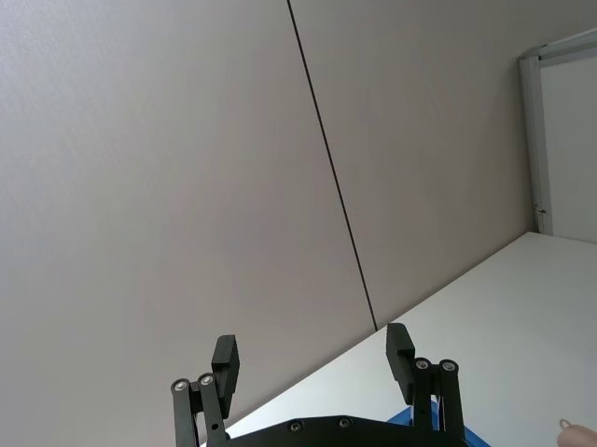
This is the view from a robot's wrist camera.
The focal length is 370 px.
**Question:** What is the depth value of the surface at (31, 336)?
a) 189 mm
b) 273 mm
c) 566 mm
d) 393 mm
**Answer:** d

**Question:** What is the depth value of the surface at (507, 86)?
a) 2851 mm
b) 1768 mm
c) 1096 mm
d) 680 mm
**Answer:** d

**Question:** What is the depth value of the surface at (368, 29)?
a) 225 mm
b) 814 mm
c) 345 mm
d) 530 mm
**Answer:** d

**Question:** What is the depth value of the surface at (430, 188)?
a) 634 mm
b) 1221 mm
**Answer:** a

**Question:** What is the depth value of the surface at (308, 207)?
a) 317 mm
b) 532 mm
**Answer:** b

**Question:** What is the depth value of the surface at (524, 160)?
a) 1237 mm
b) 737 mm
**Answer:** b

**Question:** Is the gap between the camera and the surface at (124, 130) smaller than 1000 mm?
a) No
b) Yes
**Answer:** b

